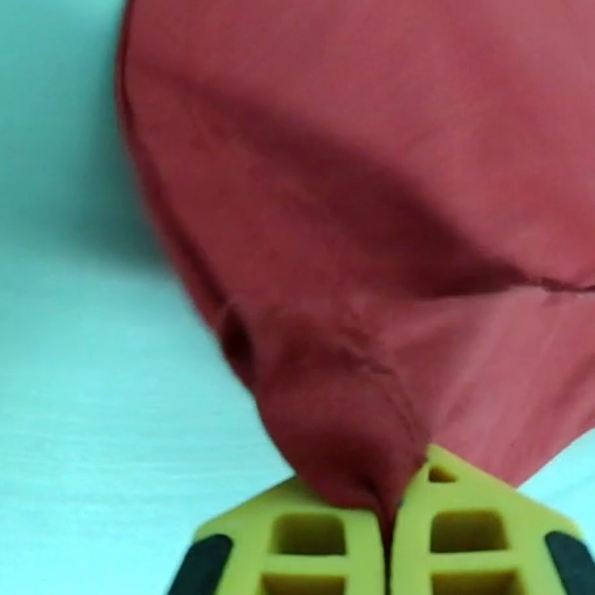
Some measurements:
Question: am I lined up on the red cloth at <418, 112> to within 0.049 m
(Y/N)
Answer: Y

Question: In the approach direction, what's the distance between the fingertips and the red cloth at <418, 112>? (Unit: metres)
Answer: 0.148

